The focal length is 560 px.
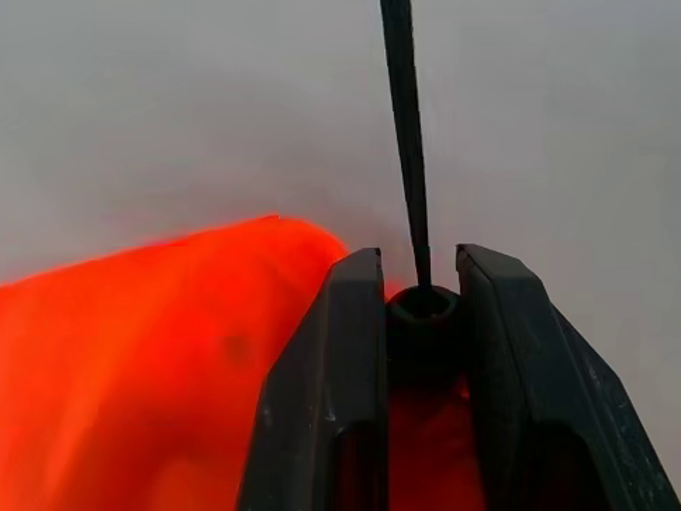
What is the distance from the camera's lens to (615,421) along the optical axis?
6.0 cm

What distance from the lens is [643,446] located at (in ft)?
0.194

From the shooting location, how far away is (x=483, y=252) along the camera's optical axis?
0.292 feet

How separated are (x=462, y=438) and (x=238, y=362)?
3.9 centimetres

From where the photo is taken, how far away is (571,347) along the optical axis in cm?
6.7

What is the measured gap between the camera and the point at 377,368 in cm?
6.4

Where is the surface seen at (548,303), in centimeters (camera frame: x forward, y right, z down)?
(7.3, 2.8, 0.6)

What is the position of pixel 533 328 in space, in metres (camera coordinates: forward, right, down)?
(0.068, 0.024, 0.009)

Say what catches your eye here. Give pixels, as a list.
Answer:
- small black cord stopper [424, 313]

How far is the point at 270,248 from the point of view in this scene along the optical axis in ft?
0.376

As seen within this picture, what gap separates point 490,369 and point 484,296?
0.033ft

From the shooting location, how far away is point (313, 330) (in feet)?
0.235

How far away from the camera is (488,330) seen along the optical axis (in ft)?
0.238
